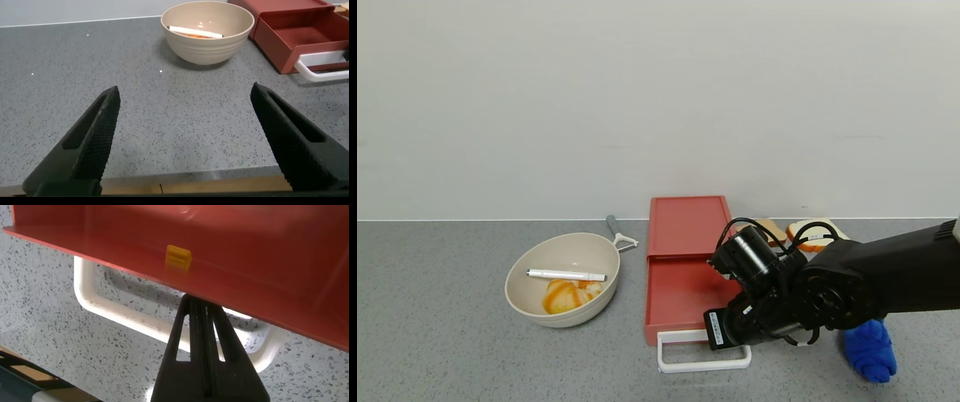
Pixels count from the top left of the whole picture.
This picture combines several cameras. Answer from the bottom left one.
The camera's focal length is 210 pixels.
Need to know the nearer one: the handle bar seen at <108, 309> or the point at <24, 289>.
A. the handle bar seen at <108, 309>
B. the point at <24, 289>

A. the handle bar seen at <108, 309>

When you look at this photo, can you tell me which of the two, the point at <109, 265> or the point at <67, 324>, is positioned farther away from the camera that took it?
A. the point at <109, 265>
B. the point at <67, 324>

B. the point at <67, 324>

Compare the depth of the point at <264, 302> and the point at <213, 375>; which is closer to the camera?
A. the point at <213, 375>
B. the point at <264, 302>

A. the point at <213, 375>

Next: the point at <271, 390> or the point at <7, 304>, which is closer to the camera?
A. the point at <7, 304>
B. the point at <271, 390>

B. the point at <271, 390>

